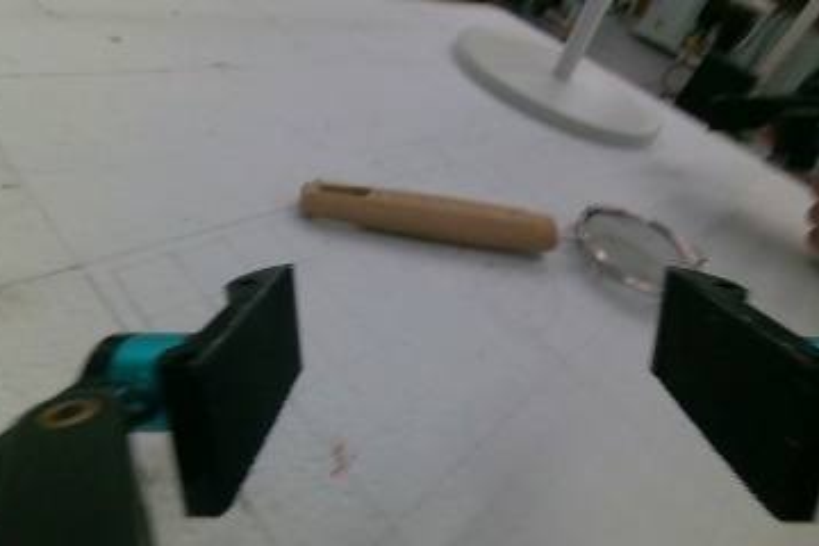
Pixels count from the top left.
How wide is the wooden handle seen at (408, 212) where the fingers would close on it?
2.0 centimetres
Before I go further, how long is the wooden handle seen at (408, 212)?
12.0 centimetres
